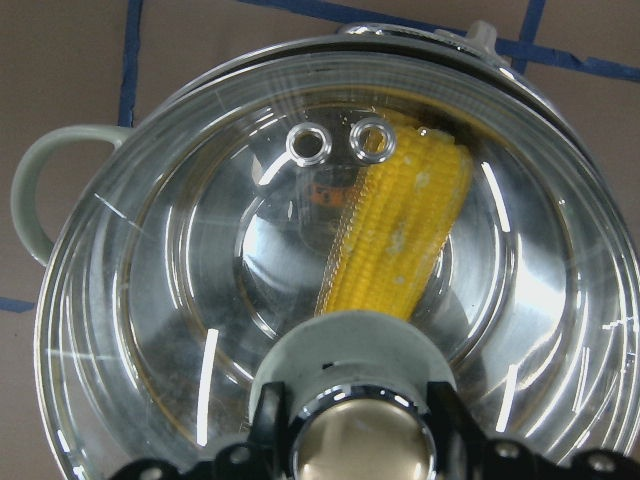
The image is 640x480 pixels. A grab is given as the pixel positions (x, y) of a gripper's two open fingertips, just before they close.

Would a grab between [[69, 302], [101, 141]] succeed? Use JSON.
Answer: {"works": false, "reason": "finger_hits_object"}

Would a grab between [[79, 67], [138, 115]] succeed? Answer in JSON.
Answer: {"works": false, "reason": "finger_hits_object"}

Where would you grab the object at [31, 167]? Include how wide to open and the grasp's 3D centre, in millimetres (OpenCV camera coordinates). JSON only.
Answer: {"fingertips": [[39, 132], [98, 175]], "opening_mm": 33, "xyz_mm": [-120, -41, 220]}

